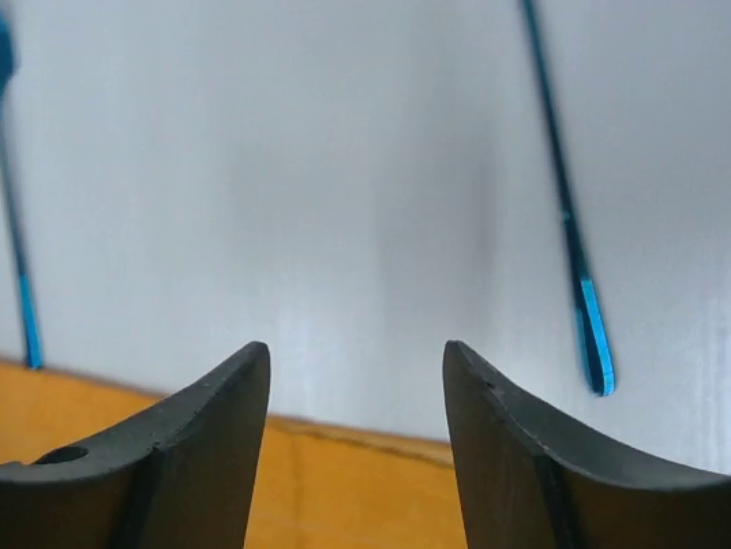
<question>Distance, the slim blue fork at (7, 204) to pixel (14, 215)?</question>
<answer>0.3 inches.</answer>
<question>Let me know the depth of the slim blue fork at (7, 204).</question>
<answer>11.4 inches.</answer>
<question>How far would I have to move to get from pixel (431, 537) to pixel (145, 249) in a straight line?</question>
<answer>7.4 inches.</answer>
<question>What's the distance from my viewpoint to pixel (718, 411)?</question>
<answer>7.3 inches.</answer>
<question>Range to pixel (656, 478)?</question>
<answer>2.4 inches.</answer>
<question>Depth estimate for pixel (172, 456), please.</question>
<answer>2.9 inches.</answer>
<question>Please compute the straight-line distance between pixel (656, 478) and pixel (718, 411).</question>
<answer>6.2 inches.</answer>
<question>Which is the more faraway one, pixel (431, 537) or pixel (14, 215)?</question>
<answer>Pixel (14, 215).</answer>
